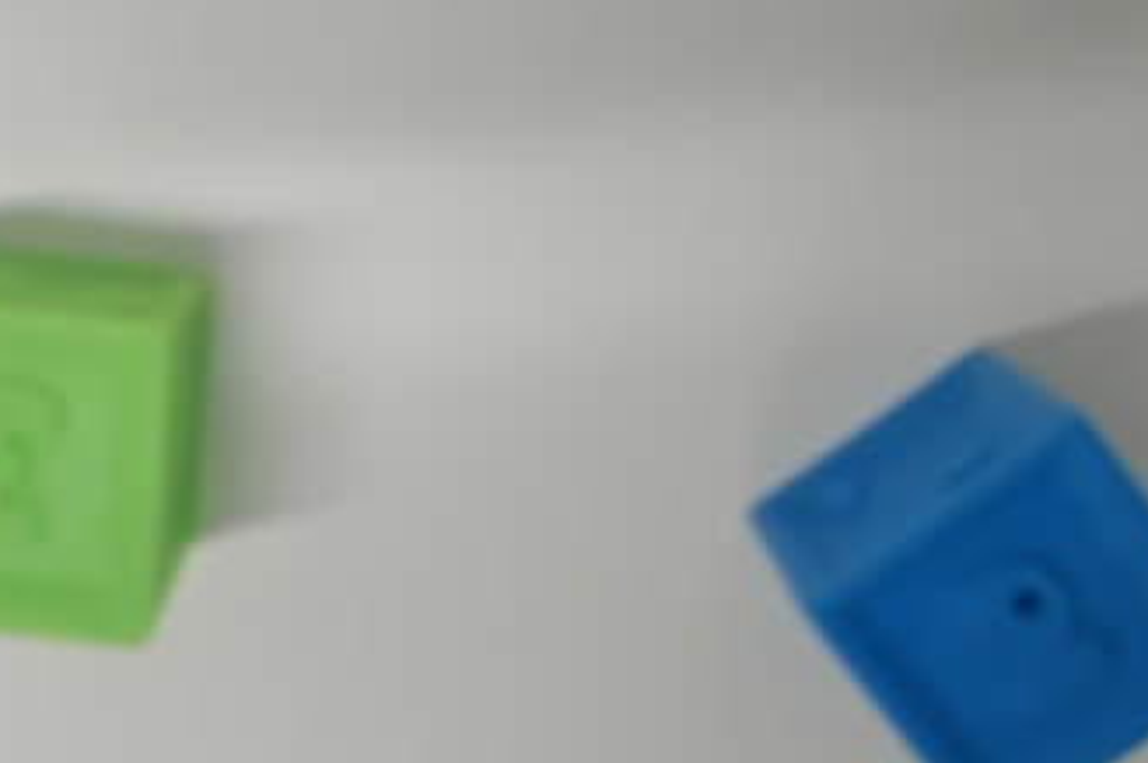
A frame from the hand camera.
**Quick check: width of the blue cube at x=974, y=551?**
Probably around 5 cm.

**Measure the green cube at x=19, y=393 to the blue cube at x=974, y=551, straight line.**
approx 16 cm

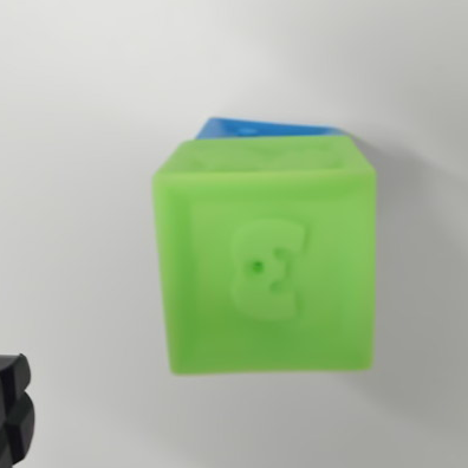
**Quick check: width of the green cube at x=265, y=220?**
Probably around 5 cm.

